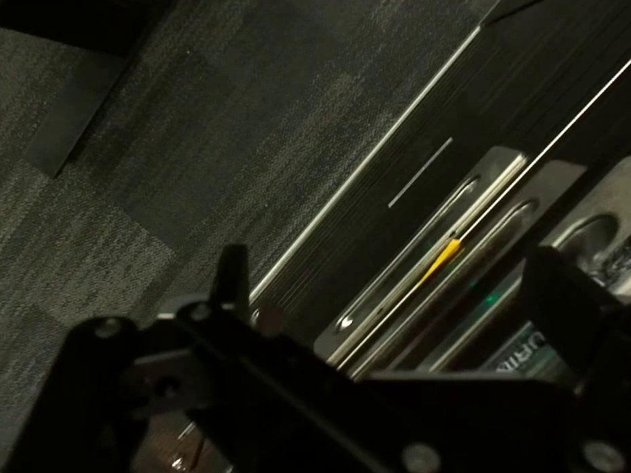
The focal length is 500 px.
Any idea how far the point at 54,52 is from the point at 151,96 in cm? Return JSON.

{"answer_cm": 21.2}

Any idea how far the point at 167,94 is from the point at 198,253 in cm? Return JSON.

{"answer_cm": 34.2}

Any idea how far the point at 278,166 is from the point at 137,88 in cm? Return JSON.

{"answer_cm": 33.0}

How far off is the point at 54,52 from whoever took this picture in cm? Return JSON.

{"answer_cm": 100.3}

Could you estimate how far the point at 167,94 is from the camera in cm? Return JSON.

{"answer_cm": 102.4}

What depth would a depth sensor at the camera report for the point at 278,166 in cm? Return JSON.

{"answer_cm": 105.8}

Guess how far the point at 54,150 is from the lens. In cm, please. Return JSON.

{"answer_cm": 103.1}

